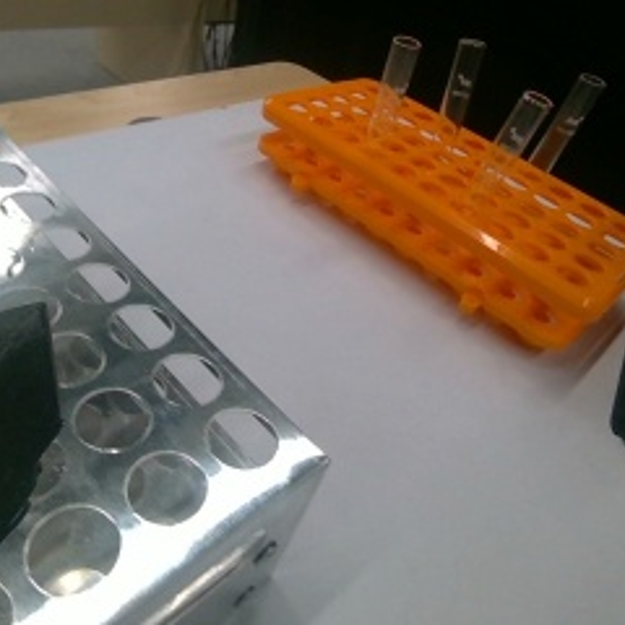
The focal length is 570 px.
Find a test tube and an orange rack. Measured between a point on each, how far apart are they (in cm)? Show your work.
Test tube: pixel (587, 84), depth ≈ 32.1 cm
Orange rack: pixel (537, 253), depth ≈ 30.2 cm
Difference across the image ≈ 10.7 cm
Depth difference = 32.1 − 30.2 = 1.9 cm
Distance = √(difference across the image² + depth difference²) = √(10.7² + 1.9²) = 10.9 cm
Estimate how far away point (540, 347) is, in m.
0.32
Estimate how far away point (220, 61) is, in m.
1.78
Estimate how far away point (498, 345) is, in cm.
31.0
